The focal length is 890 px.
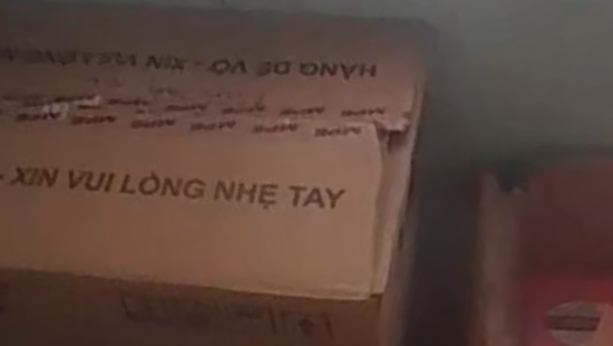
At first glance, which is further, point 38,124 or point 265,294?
point 38,124

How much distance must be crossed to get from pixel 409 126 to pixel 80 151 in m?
0.251

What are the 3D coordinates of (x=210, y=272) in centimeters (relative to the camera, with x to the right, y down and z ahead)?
(-6.5, 6.7, 60.1)

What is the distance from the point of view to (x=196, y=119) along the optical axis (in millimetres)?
685

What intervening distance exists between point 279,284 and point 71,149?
0.203m

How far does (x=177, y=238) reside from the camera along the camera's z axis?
62.2 cm

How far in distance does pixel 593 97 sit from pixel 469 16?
13.5cm

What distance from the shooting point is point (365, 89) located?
0.706 m

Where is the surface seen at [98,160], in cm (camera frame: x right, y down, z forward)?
(-15.7, -1.0, 66.5)

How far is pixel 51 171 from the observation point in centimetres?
66.2

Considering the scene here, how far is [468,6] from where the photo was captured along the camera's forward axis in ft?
2.487

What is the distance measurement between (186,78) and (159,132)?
7.7cm

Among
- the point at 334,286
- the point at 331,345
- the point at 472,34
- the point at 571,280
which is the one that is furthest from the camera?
the point at 571,280

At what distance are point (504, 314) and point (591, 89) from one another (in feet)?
0.710

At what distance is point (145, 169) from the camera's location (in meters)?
0.652

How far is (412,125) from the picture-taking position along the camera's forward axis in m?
0.680

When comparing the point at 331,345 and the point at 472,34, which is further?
the point at 472,34

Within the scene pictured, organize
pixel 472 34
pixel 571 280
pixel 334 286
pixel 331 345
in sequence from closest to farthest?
pixel 334 286 → pixel 331 345 → pixel 472 34 → pixel 571 280

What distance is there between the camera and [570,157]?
0.831 metres

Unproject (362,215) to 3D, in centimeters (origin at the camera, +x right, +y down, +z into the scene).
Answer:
(3.8, 2.9, 61.1)

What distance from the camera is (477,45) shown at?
78.0cm

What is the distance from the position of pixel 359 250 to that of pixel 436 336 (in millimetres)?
365
